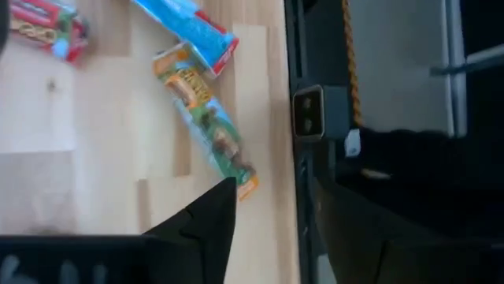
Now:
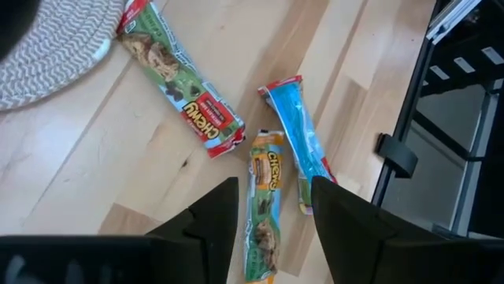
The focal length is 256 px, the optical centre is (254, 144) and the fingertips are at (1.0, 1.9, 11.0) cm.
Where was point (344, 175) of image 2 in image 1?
[241, 23]
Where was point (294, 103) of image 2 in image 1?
out of view
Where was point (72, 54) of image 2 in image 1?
out of view
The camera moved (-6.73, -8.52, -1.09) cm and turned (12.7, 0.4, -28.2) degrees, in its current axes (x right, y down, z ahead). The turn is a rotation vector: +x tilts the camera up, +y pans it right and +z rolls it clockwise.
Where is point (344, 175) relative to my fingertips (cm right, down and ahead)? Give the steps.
In image 1: (241, 23)
Lens distortion: small
Without the rotation = (241, 23) rotated by (-12.7, -0.4, 28.2) degrees = (282, 92)
Parallax in y = 92 − 175 = -83 px
Pixels from centre = 92 − 144 = -52 px
Depth = (focal length × move down − pixels from centre × move ahead) ÷ parallax = (256 × (-8.52) − (-52) × (-1.09)) ÷ (-83) = (-2181.12 − 56.68) ÷ (-83) = -2237.8 ÷ (-83) = 27.0 cm
Right of the camera = (x − centre x) × depth ÷ focal length = (344 − 254) × 27.0 ÷ 256 = 9.5 cm
Down from the camera = (y − centre y) × depth ÷ focal length = (175 − 144) × 27.0 ÷ 256 = 3.3 cm
From the fingertips = (right, down, depth) − fingertips = (9.5, 3.3, 27.0) − (1.0, 1.9, 11.0) = (8.5, 1.4, 16.0) cm
Between the fingers? no
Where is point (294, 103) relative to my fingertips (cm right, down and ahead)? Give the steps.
In image 1: out of view, so can't triangulate
Depth ≈ 22.8 cm
Right of the camera = (x − centre x) × depth ÷ focal length = (294 − 254) × 22.8 ÷ 256 = 3.6 cm
Down from the camera = (y − centre y) × depth ÷ focal length = (103 − 144) × 22.8 ÷ 256 = -3.7 cm
From the fingertips = (right, down, depth) − fingertips = (3.6, -3.7, 22.8) − (1.0, 1.9, 11.0) = (2.6, -5.6, 11.8) cm
Between the fingers? no
